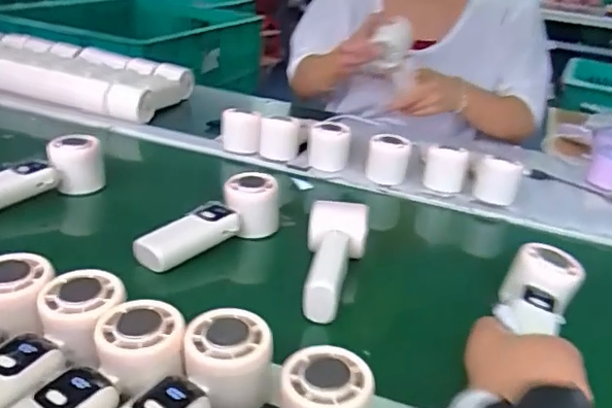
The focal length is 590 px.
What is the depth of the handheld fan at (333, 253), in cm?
55.4
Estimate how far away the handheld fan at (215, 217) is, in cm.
59.4
